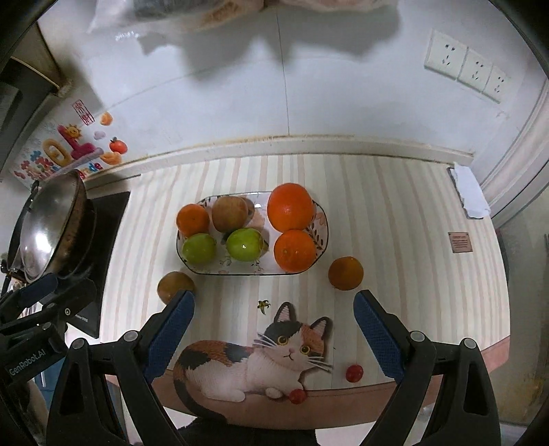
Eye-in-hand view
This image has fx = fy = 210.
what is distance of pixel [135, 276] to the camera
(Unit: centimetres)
37.6 centimetres from the camera.
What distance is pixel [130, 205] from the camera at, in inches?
It's 18.0 inches away.
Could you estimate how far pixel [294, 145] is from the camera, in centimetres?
It's roughly 43.9 centimetres from the lens.
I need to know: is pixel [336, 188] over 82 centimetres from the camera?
No.
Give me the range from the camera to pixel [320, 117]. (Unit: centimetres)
Around 37.7 centimetres.
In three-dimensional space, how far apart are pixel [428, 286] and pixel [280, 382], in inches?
They're about 12.1 inches apart.
